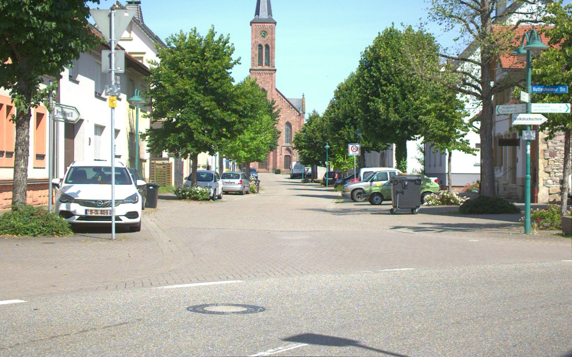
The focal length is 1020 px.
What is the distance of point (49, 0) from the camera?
19.3 m

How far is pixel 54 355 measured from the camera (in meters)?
7.81

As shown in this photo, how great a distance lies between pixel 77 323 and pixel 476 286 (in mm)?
5372

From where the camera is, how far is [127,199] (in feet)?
68.1

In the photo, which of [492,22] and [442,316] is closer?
[442,316]

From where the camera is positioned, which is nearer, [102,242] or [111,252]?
[111,252]

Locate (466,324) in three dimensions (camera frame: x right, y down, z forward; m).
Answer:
(1.70, 1.38, 9.51)

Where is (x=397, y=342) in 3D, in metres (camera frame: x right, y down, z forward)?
(0.95, 1.39, 8.50)

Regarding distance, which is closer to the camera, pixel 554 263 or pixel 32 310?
pixel 32 310

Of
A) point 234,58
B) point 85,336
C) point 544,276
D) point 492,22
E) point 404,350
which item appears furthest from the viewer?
point 234,58

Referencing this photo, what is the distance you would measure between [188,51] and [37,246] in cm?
3360

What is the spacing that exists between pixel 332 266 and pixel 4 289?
5185 mm

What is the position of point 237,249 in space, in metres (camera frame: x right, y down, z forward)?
(-0.80, 1.27, 17.46)

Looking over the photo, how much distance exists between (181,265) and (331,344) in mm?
6566

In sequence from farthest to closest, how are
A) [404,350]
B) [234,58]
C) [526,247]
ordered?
[234,58], [526,247], [404,350]

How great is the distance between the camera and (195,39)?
5159cm

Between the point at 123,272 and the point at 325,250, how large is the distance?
4.67 meters

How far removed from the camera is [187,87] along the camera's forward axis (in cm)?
4916

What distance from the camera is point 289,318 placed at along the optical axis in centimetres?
972

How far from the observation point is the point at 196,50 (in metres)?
50.3

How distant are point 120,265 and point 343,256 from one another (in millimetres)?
3799

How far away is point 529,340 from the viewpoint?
871cm

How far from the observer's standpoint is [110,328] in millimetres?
8910
